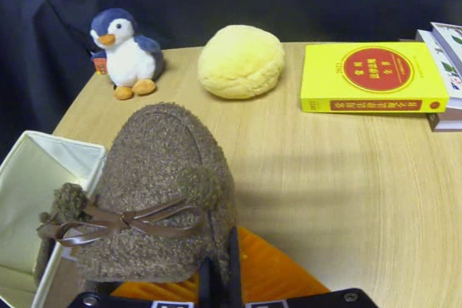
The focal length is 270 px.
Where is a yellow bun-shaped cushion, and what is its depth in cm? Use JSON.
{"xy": [241, 61], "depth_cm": 46.8}
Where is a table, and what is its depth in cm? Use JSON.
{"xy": [413, 208], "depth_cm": 31.4}
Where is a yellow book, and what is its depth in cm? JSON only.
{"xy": [374, 77], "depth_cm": 43.5}
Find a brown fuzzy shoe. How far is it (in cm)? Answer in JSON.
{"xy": [164, 191], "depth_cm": 13.2}
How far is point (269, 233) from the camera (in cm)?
35.0
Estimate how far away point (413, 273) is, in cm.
24.9
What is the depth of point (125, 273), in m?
0.10
